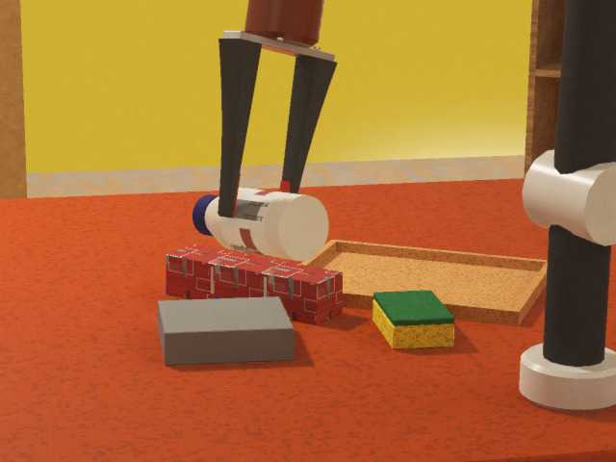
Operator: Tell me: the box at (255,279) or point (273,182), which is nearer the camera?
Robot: The box at (255,279)
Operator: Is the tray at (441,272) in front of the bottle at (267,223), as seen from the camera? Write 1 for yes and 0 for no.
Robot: 0
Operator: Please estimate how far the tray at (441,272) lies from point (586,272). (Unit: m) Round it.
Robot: 0.4 m
